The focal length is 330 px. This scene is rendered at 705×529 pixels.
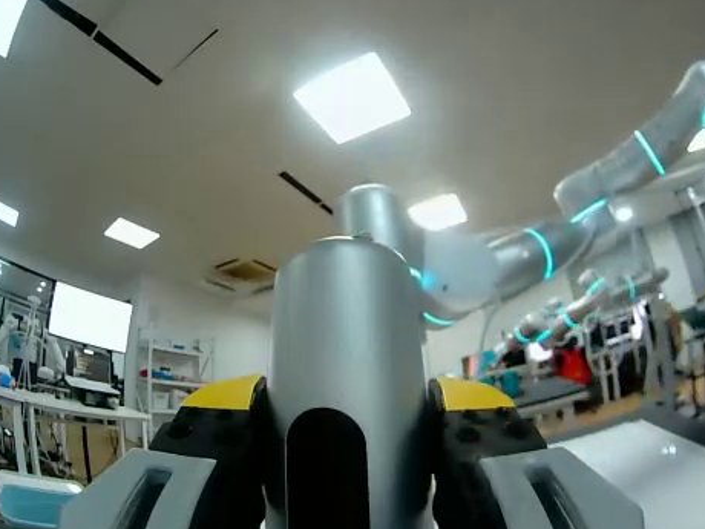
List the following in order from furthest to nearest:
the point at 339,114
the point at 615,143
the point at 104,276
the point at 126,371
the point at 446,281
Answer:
1. the point at 104,276
2. the point at 126,371
3. the point at 615,143
4. the point at 339,114
5. the point at 446,281

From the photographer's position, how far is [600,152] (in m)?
2.433

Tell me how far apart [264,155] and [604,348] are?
4.884 metres

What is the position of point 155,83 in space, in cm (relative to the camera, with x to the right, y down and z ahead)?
(-125.1, -111.1, 153.1)

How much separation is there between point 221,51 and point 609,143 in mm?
3413

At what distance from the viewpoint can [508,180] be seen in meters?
2.890

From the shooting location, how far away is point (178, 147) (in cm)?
214.4

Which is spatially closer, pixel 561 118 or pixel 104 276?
pixel 561 118

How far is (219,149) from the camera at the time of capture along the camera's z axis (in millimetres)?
2239

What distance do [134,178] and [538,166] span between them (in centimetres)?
380.7

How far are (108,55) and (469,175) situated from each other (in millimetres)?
3076

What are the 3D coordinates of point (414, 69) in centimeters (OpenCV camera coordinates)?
(39.2, -121.4, 174.6)

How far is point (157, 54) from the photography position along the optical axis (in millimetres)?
1368

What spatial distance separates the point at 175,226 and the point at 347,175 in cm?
199.3

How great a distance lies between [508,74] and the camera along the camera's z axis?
1.742m

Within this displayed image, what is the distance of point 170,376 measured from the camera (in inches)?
152.41

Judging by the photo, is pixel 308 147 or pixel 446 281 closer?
pixel 446 281

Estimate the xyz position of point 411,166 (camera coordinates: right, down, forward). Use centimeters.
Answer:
(50.4, -83.1, 264.6)

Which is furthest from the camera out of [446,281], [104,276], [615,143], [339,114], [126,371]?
[104,276]

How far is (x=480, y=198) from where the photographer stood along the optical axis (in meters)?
3.161

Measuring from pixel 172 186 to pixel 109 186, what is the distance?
70.0cm

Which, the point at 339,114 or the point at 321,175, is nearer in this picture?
the point at 339,114

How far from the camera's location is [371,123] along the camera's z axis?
208.7cm
